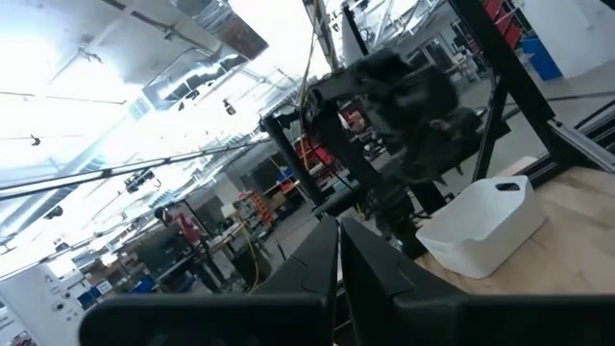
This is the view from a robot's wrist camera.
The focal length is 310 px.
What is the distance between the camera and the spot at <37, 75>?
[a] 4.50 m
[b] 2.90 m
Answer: b
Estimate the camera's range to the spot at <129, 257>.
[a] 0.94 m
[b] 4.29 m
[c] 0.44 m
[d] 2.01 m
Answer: b
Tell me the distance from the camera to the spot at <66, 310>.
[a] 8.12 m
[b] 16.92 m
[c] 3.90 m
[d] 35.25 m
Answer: c
